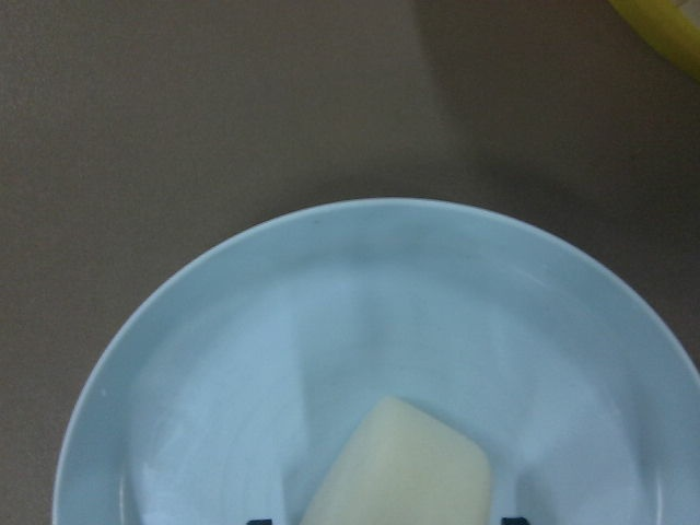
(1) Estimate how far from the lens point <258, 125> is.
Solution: 15.1 centimetres.
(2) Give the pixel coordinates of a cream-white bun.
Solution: <399, 465>
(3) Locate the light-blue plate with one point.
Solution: <383, 296>
